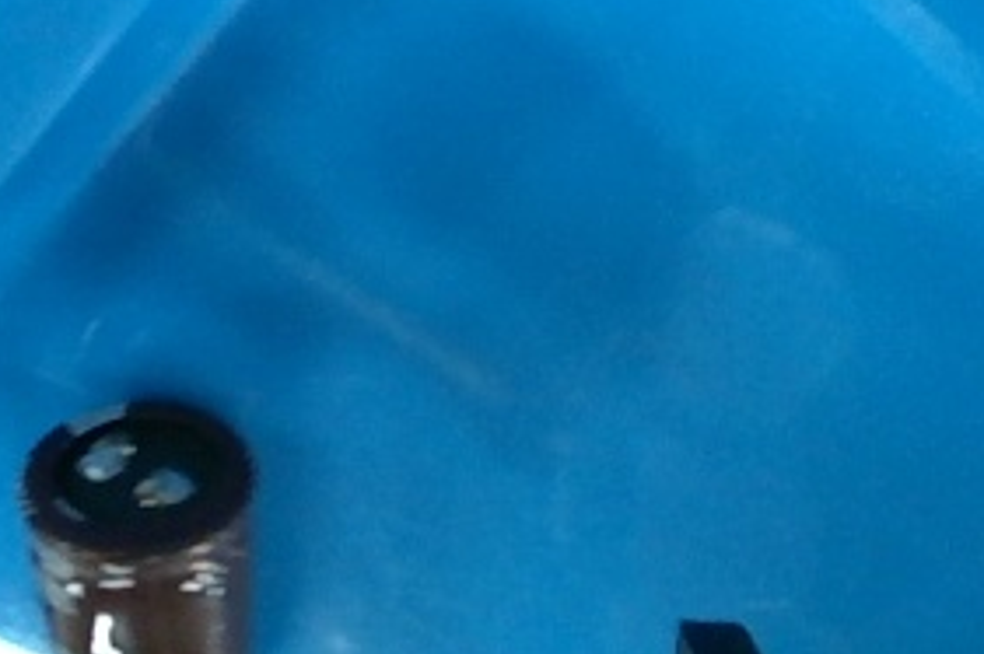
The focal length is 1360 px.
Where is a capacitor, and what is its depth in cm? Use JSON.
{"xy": [145, 627], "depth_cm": 16.2}
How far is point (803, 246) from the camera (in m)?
0.16
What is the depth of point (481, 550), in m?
0.18
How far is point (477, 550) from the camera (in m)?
0.18
